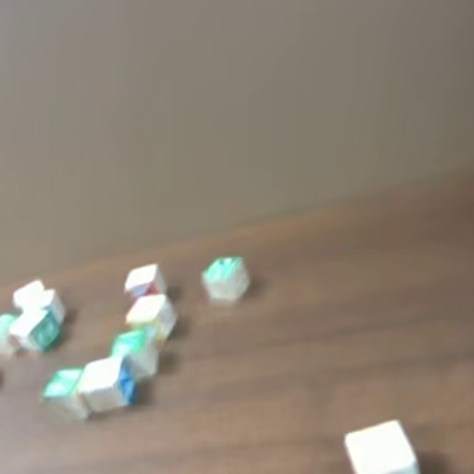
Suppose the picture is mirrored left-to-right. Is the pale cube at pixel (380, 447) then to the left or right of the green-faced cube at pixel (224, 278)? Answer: Left.
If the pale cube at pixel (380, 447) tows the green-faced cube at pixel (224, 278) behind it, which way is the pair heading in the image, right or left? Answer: Right.
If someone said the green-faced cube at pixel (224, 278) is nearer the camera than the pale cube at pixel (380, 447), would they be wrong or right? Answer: Wrong.
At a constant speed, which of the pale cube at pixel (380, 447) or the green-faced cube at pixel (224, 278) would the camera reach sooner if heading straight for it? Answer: The pale cube.
